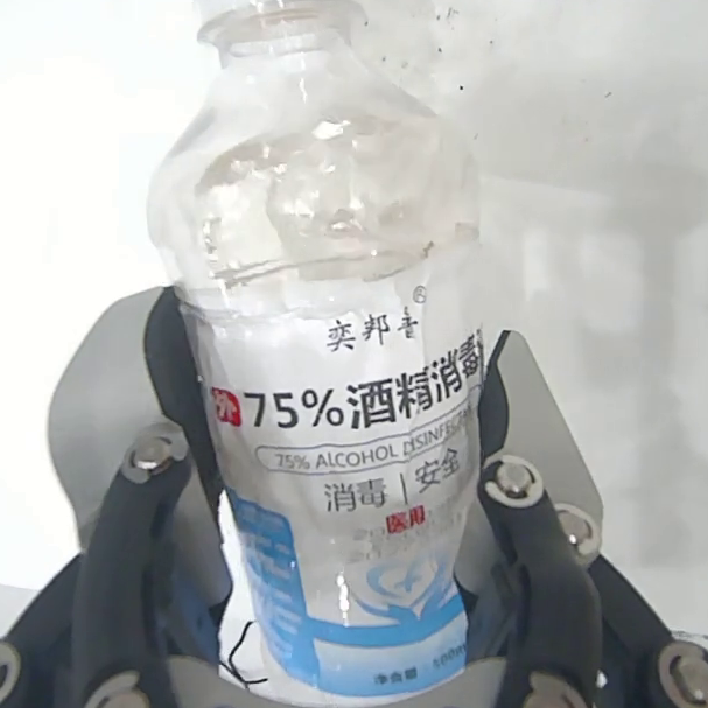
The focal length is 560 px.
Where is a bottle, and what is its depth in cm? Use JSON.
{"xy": [312, 208], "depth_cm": 9.2}
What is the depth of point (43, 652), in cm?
7.3
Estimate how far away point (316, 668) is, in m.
0.124
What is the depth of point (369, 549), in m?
0.111
